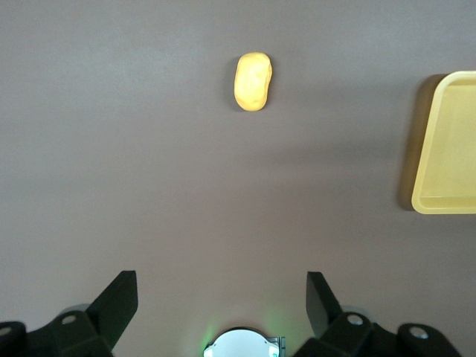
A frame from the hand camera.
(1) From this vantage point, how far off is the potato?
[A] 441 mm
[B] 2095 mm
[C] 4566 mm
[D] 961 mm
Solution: [A]
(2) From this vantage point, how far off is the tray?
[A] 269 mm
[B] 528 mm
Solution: [B]
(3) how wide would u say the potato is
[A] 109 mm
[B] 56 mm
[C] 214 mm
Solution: [B]
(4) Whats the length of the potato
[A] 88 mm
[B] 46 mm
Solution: [A]
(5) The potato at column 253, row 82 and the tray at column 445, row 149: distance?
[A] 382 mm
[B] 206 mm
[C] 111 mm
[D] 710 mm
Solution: [A]
